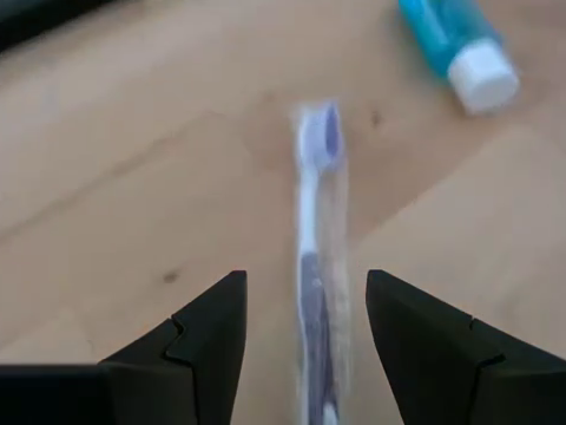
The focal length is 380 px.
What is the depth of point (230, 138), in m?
0.168
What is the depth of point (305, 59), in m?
0.189
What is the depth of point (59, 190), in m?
0.160
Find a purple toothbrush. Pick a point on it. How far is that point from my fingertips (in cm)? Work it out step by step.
Where the fingertips would meet: at (304, 283), depth ≈ 11.0 cm
Purple toothbrush: at (316, 255), depth ≈ 13.9 cm
Forward = object depth - fingertip depth = 13.9 - 11.0 = 2.9 cm
Right of the fingertips ≈ 0.7 cm
Down from the fingertips ≈ -0.5 cm
Straight-line distance = √(forward² + right² + down²) = √(2.9² + 0.7² + (-0.5)²) = 3.0 cm
